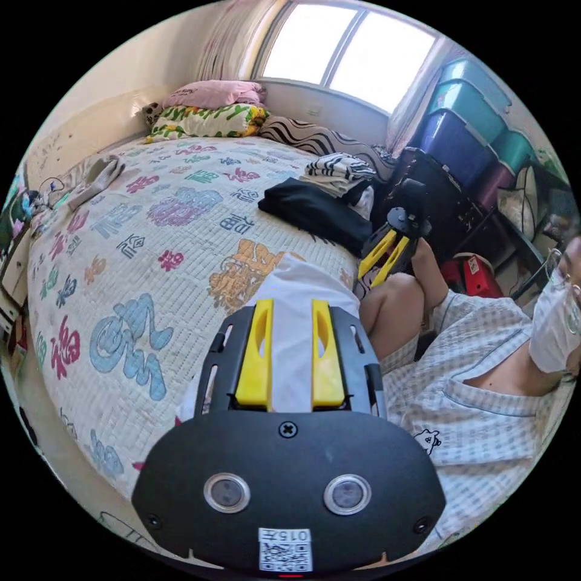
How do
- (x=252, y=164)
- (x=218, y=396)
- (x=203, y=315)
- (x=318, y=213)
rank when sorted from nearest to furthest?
(x=218, y=396) < (x=203, y=315) < (x=318, y=213) < (x=252, y=164)

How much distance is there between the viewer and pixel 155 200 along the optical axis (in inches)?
13.65

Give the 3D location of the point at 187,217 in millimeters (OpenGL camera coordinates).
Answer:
(-254, 190, -339)

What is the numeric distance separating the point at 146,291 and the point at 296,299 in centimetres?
27.4

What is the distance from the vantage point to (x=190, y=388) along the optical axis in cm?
18.3

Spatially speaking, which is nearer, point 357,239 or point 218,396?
point 218,396

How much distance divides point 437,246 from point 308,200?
3.236 feet

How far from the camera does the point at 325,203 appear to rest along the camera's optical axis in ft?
1.434

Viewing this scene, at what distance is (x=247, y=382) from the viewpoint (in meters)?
0.066

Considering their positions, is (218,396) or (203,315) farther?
(203,315)

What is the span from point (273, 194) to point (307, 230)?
0.136 m

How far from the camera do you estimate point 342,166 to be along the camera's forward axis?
0.456 meters

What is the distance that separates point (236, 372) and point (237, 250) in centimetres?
31.0

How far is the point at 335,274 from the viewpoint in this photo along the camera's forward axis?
0.379 m

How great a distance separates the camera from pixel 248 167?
55.6cm

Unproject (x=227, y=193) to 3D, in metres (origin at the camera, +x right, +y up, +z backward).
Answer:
(-0.191, 0.299, -0.424)

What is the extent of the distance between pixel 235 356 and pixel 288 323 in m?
0.192

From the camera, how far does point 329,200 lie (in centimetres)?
45.3

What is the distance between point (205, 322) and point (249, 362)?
208mm

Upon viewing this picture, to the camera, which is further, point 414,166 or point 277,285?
point 414,166

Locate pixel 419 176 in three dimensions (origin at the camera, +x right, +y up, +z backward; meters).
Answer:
(0.714, 0.670, -0.644)

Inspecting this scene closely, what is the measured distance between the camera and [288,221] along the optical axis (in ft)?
1.401

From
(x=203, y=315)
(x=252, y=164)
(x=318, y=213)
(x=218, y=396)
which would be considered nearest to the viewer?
(x=218, y=396)
